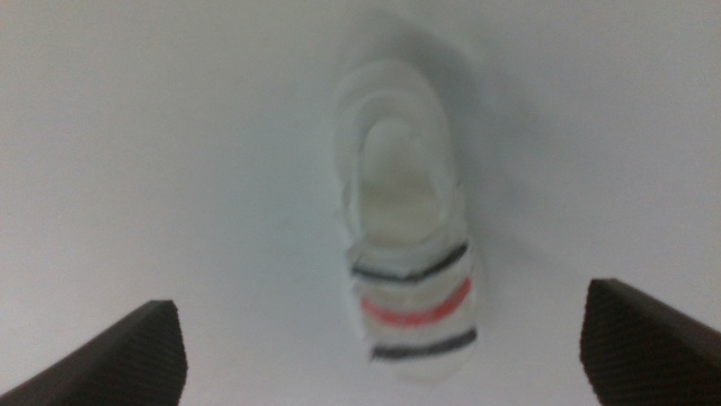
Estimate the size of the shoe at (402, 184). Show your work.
Real span ≈ 14.2 cm
Edges: (385, 58), (430, 379)
Apparent span = √((430 − 385)² + (379 − 58)²) = 324 px
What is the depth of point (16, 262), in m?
0.221
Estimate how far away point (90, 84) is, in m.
0.200
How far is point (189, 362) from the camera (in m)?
0.233
